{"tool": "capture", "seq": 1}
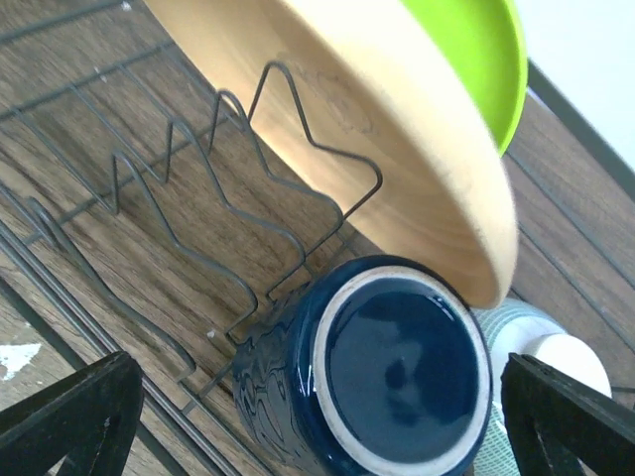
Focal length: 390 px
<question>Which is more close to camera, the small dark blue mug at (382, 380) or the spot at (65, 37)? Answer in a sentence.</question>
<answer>It's the small dark blue mug at (382, 380).</answer>
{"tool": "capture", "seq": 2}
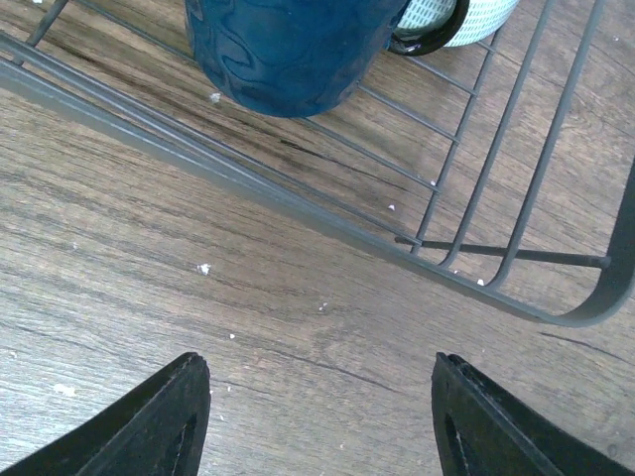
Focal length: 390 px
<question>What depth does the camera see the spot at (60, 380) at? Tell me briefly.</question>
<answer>Maybe 16.6 cm.</answer>
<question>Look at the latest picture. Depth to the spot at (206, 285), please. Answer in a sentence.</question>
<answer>I'd estimate 18.5 cm.</answer>
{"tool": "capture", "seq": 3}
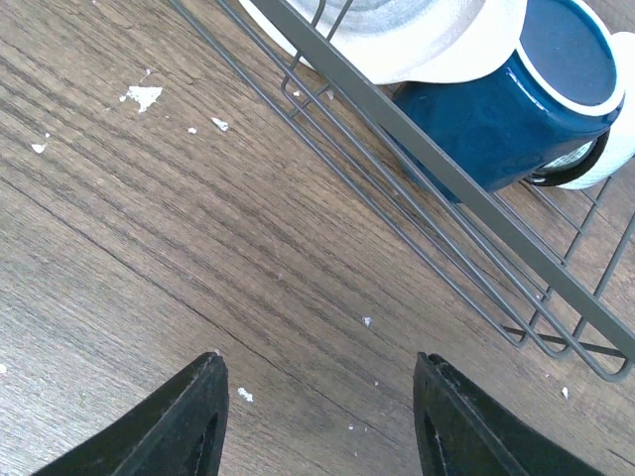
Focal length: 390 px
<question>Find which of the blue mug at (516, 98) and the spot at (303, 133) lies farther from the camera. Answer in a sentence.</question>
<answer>That's the spot at (303, 133).</answer>
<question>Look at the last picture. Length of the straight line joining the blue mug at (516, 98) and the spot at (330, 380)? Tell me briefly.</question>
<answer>Just about 16.4 cm.</answer>
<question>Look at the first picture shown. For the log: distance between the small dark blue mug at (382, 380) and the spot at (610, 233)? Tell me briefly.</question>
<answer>About 36.3 cm, straight-line.</answer>
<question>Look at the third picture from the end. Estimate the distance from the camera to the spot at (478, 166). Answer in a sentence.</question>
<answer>I'd say 8.1 cm.</answer>
